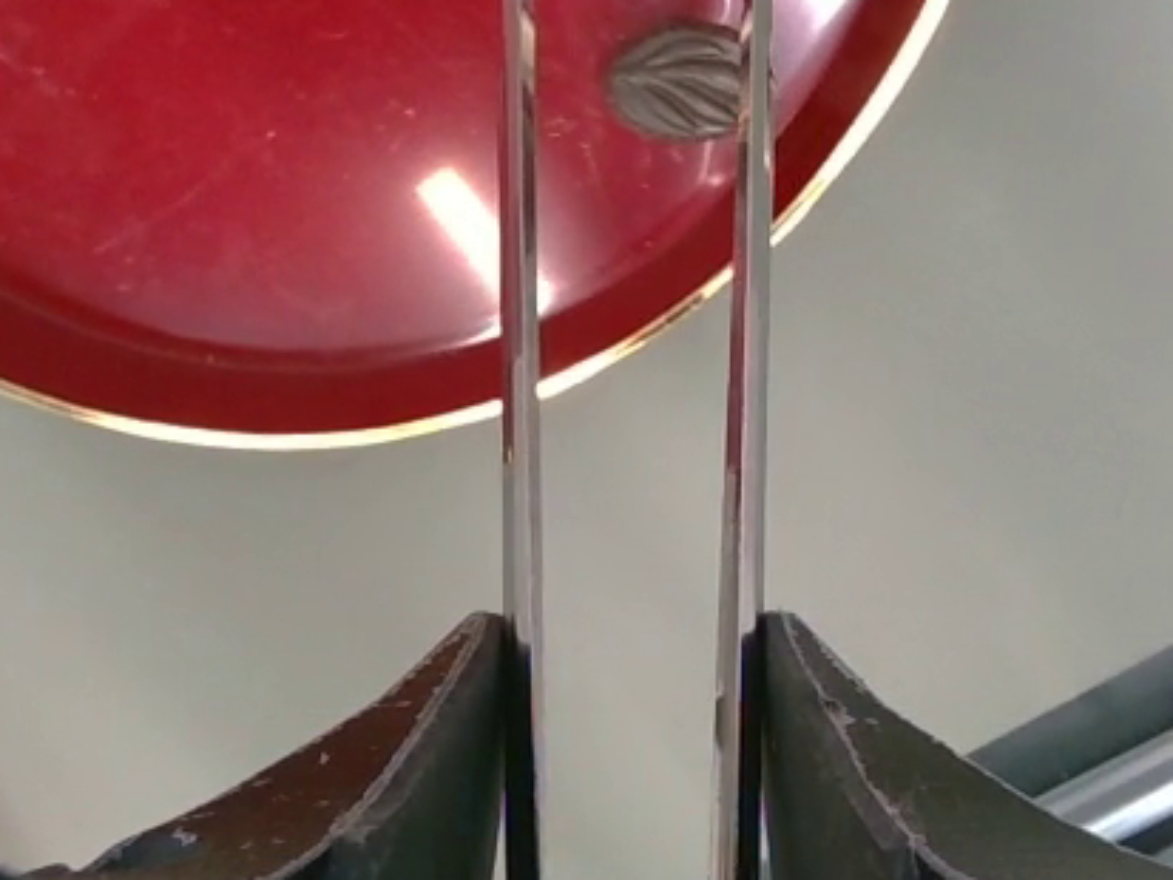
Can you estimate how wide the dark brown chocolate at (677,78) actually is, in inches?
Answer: About 1.2 inches.
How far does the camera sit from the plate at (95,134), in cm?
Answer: It's about 24.3 centimeters away.
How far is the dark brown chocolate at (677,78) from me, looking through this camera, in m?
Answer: Close to 0.229 meters.
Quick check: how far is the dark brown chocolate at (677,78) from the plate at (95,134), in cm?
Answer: About 12.9 centimeters.
